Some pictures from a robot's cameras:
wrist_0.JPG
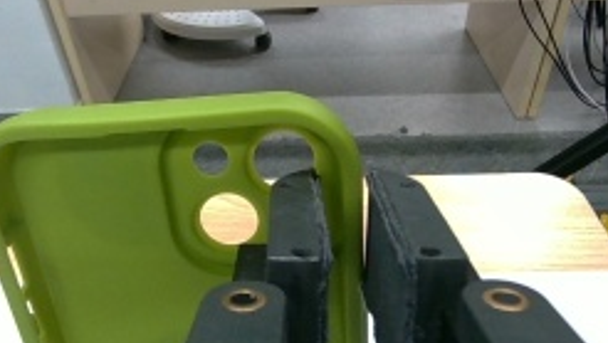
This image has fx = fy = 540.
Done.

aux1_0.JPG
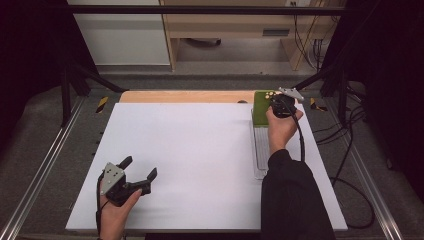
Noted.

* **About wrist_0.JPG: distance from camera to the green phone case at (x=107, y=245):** 12.6 cm
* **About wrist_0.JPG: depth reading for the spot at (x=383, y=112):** 152.6 cm
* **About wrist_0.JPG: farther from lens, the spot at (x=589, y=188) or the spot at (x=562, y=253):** the spot at (x=589, y=188)
